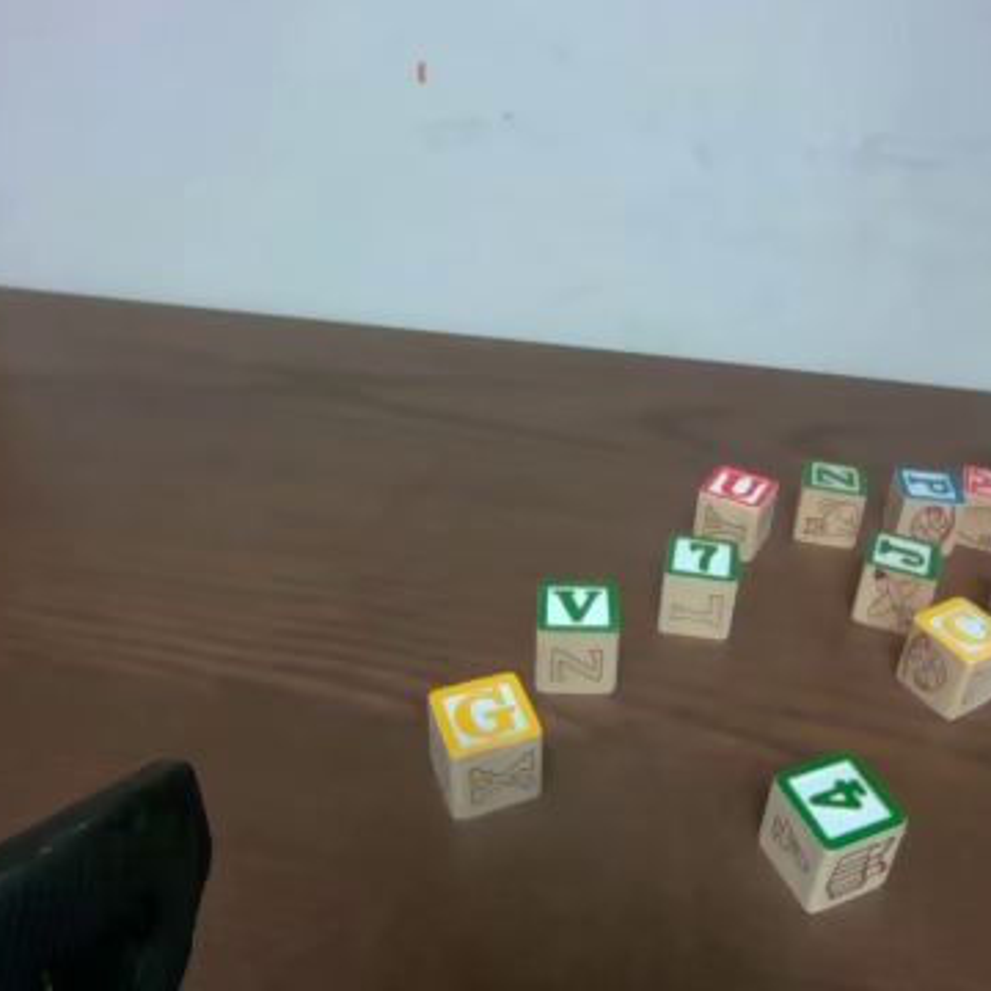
Is the yellow block near <488, 717> still farther away than 30 cm along the line the tool tip is pointing? (Y/N)
N.
The yellow block near <488, 717> sideways from the fingers: how far (cm)? A rough figure will do. Positive means right.
-5
